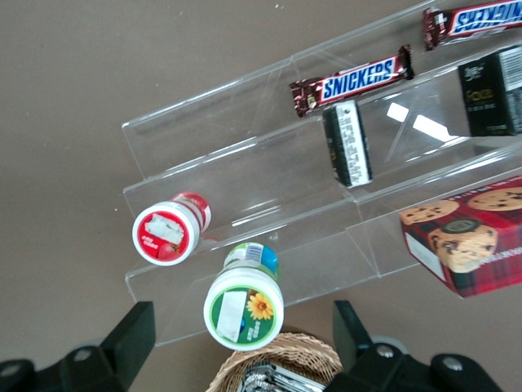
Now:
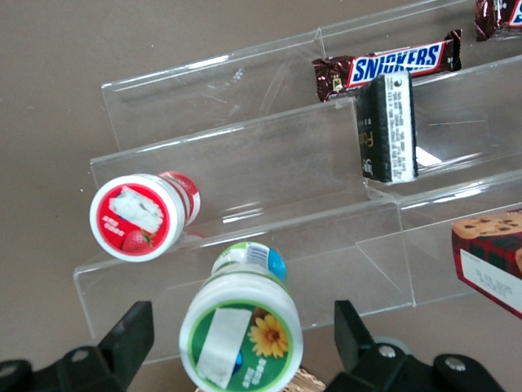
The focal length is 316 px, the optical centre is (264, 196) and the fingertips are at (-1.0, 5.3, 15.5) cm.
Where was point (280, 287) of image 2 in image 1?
[267, 274]
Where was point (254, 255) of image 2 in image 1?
[251, 252]
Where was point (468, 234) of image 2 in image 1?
[408, 221]
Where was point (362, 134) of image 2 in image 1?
[328, 148]
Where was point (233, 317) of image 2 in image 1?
[236, 297]
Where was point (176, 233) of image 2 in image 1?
[194, 242]
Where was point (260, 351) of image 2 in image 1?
[255, 316]
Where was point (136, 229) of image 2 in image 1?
[166, 242]
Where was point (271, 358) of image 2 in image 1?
[263, 320]
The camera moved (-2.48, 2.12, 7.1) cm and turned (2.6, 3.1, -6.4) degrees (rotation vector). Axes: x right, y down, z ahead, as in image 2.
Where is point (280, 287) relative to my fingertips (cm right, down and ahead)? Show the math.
Match in image 1: (267, 274)
Lens distortion: small
Corrected for the turn = (267, 274) rotated by (-2.6, -3.1, 6.4) degrees = (240, 288)
Parallax in x = 240 − 280 = -40 px
Pixels from centre = 240 − 264 = -24 px
Depth = (focal length × move right − pixels from centre × move ahead) ÷ parallax = (316 × (-2.48) − (-24) × 7.1) ÷ (-40) = (-783.68 − (-170.4)) ÷ (-40) = -613.28 ÷ (-40) = 15.3 cm
Right of the camera = (x − centre x) × depth ÷ focal length = (280 − 264) × 15.3 ÷ 316 = 0.8 cm
Down from the camera = (y − centre y) × depth ÷ focal length = (287 − 196) × 15.3 ÷ 316 = 4.4 cm
From the fingertips = (right, down, depth) − fingertips = (0.8, 4.4, 15.3) − (-1.0, 5.3, 15.5) = (1.8, -0.9, -0.2) cm
If I closed now, would that point be between the fingertips? yes
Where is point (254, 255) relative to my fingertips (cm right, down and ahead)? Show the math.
Match in image 1: (251, 252)
Lens distortion: small
Corrected for the turn = (251, 252) rotated by (-2.6, -3.1, 6.4) degrees = (227, 264)
Parallax in x = 227 − 254 = -27 px
Pixels from centre = 227 − 264 = -37 px
Depth = (focal length × move right − pixels from centre × move ahead) ÷ parallax = (316 × (-2.48) − (-37) × 7.1) ÷ (-27) = (-783.68 − (-262.7)) ÷ (-27) = -520.98 ÷ (-27) = 19.3 cm
Right of the camera = (x − centre x) × depth ÷ focal length = (254 − 264) × 19.3 ÷ 316 = -0.6 cm
Down from the camera = (y − centre y) × depth ÷ focal length = (255 − 196) × 19.3 ÷ 316 = 3.6 cm
From the fingertips = (right, down, depth) − fingertips = (-0.6, 3.6, 19.3) − (-1.0, 5.3, 15.5) = (0.4, -1.7, 3.8) cm
If I closed now, would that point be between the fingertips? no
